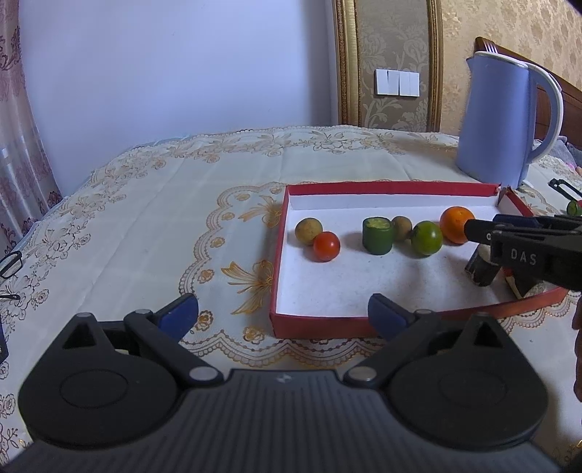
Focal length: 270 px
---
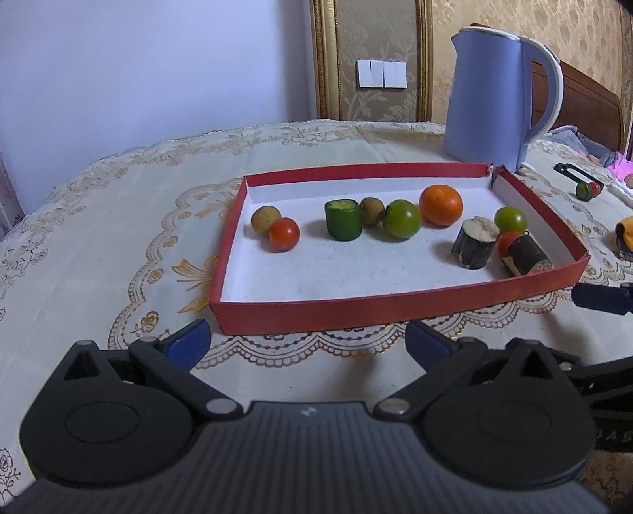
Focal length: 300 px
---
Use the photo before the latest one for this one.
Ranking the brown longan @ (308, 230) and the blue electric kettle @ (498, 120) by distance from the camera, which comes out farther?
The blue electric kettle
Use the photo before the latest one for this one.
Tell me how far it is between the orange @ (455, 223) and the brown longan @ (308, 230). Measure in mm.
About 159 mm
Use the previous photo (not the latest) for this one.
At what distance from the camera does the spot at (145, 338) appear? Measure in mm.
About 74 mm
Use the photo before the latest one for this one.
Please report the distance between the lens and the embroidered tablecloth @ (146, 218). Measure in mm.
About 353 mm
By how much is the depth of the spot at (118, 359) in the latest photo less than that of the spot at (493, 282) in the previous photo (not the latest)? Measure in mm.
126 mm
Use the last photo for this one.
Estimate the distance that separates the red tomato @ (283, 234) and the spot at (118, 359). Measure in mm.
About 174 mm
